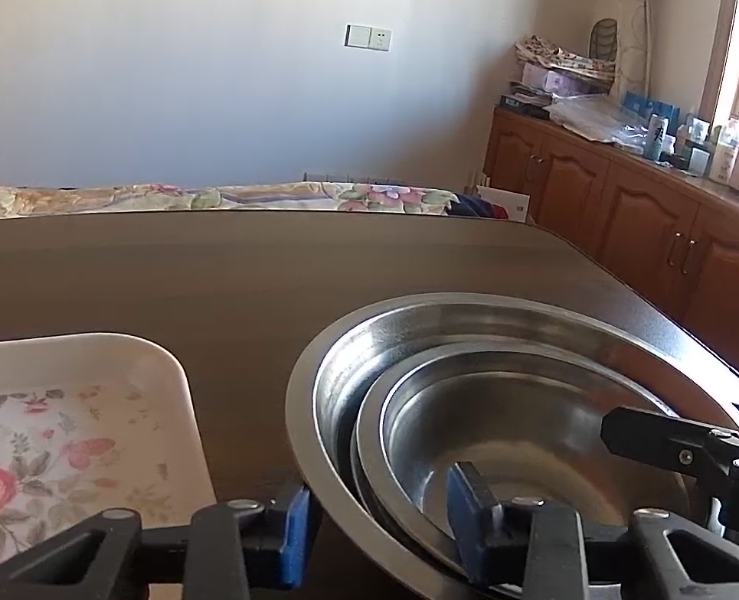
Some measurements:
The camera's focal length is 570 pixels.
The point at (20,30) is it farther from camera than the point at (5,338)? (yes/no) -> yes
At which pixel can you see a floral tray, and how far away, in meters? -> (25,350), 0.208 metres
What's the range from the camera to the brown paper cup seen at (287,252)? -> No brown paper cup in view, so I can't say.
Does the photo show a large steel bowl? (yes/no) -> yes
